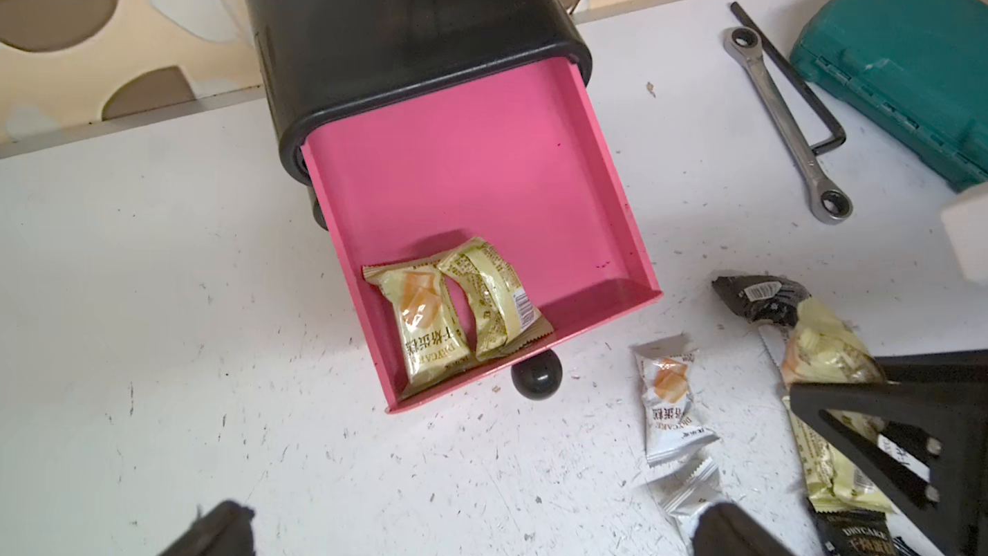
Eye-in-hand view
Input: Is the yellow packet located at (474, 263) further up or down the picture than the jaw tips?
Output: The yellow packet located at (474, 263) is further up in the picture.
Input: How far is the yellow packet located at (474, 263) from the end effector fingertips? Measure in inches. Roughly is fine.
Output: The gap is 7 inches.
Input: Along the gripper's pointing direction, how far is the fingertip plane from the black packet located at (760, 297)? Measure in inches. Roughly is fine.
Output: Roughly 10 inches.
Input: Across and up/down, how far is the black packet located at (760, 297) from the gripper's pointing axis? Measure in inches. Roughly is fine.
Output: The sideways and vertical offset from the gripper's axis to the black packet located at (760, 297) is 9 inches right and 4 inches down.
